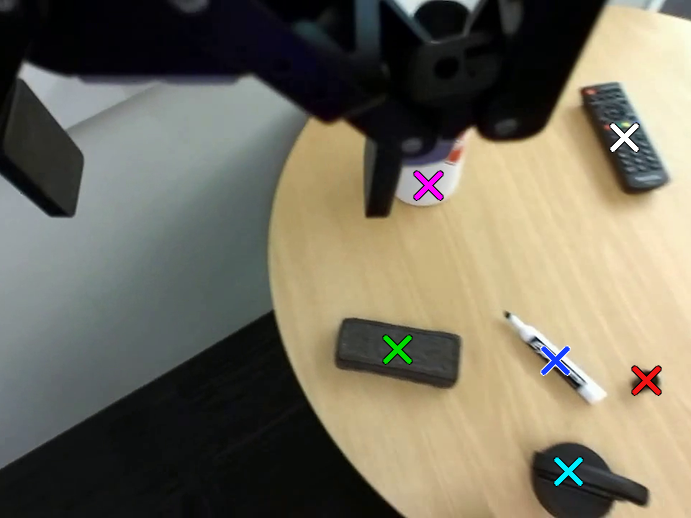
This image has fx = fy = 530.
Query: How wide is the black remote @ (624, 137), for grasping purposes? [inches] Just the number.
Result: 2.0
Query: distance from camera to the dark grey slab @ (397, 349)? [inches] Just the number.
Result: 21.2
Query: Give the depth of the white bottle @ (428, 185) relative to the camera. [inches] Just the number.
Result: 24.0
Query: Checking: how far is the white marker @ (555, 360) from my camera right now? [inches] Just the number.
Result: 20.9
